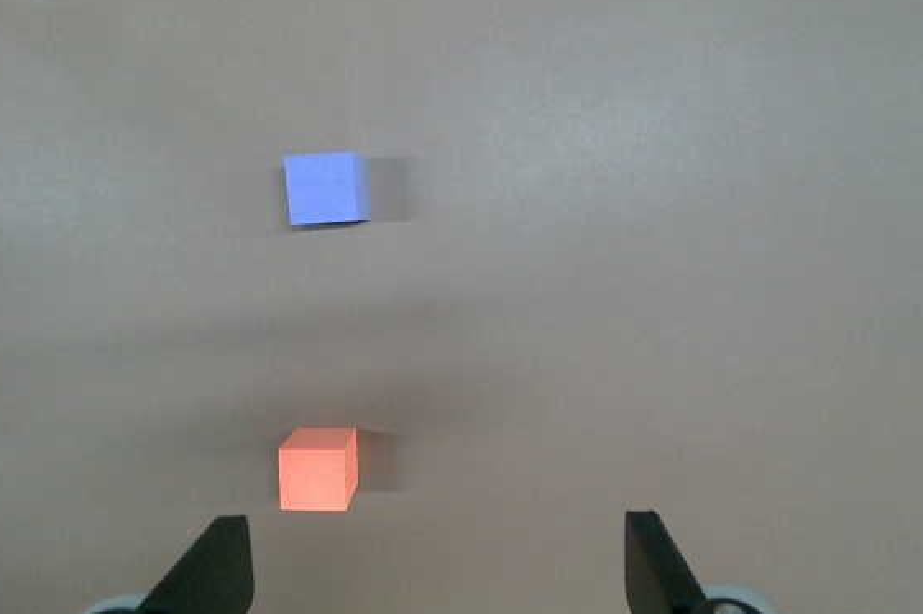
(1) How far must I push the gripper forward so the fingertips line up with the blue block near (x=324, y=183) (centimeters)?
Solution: 40.3cm
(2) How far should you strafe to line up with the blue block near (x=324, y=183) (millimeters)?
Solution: 121mm left
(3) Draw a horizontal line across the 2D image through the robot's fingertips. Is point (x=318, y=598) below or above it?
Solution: below
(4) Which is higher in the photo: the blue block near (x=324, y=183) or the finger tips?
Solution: the blue block near (x=324, y=183)
